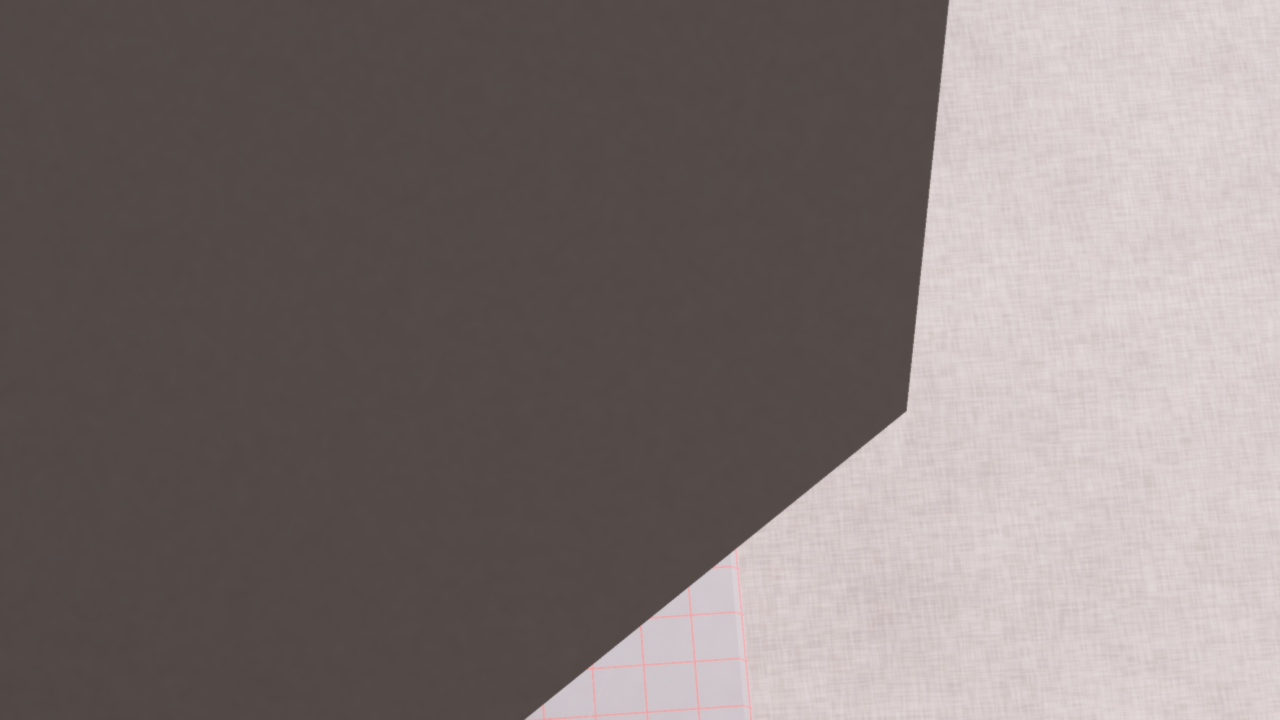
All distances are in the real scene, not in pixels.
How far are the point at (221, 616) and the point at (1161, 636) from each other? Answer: about 1082 mm
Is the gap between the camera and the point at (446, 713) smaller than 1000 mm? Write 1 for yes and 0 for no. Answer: 1
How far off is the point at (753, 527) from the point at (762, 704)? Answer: about 893 mm
